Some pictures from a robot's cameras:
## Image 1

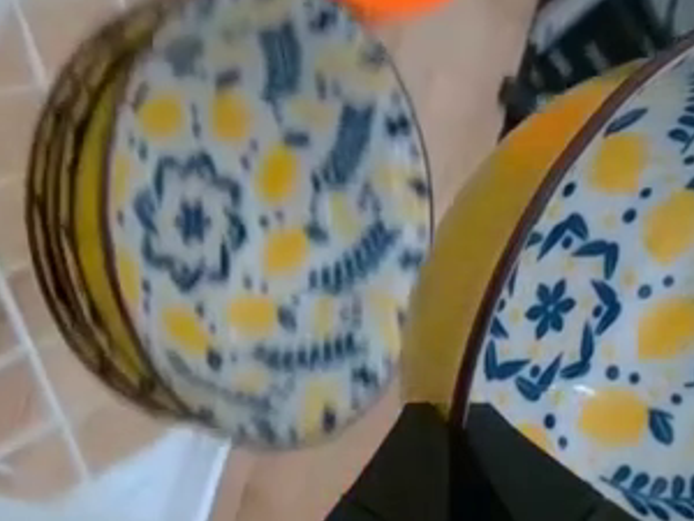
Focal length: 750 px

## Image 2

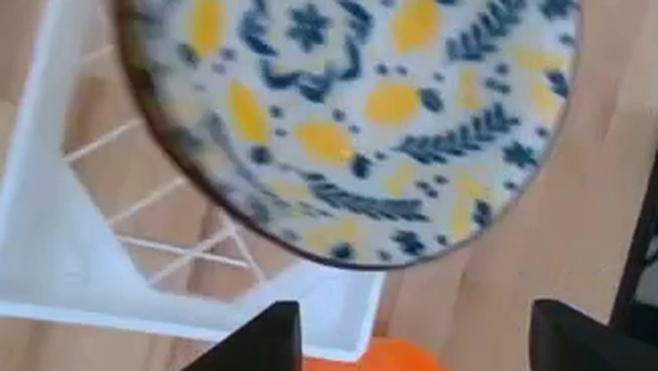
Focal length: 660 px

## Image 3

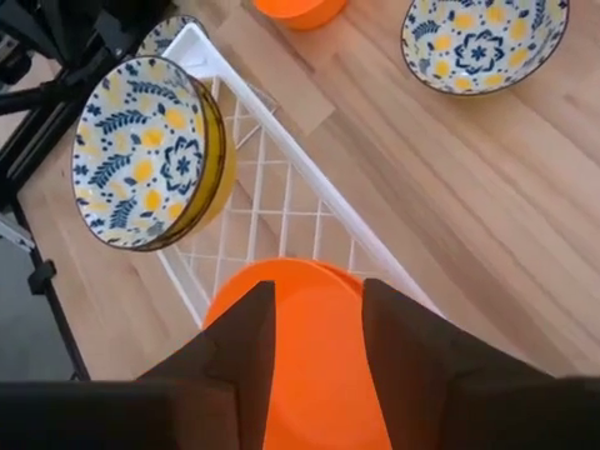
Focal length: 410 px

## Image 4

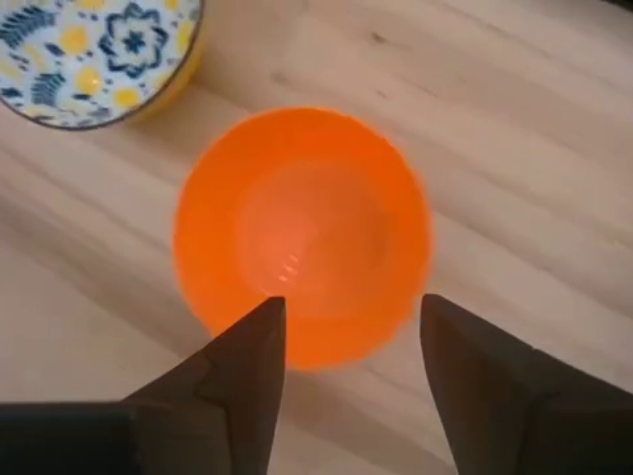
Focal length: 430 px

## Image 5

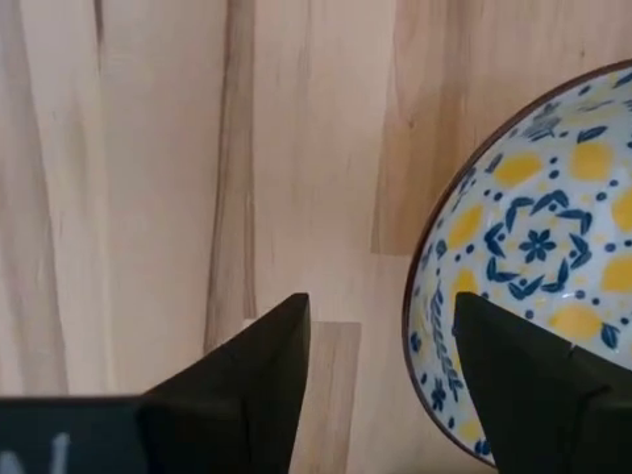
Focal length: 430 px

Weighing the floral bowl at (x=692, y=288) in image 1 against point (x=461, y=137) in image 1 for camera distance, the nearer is the floral bowl at (x=692, y=288) in image 1.
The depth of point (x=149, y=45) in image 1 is 181 mm.
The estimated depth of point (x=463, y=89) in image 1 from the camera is 640 mm.
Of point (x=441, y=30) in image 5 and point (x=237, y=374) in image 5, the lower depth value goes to point (x=237, y=374) in image 5.
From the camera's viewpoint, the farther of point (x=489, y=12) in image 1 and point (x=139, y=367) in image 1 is point (x=489, y=12) in image 1.
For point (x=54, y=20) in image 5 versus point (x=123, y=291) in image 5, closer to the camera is point (x=54, y=20) in image 5.
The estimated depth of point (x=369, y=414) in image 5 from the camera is 181 mm.
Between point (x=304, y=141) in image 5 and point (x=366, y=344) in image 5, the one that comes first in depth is point (x=304, y=141) in image 5.
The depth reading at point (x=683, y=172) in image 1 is 151 mm.
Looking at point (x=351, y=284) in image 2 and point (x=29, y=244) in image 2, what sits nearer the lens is point (x=29, y=244) in image 2.
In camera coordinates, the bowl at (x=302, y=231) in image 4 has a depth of 238 mm.
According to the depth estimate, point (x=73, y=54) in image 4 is 238 mm from the camera.
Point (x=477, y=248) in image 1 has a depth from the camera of 108 mm.
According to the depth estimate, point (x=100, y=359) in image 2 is 369 mm from the camera.
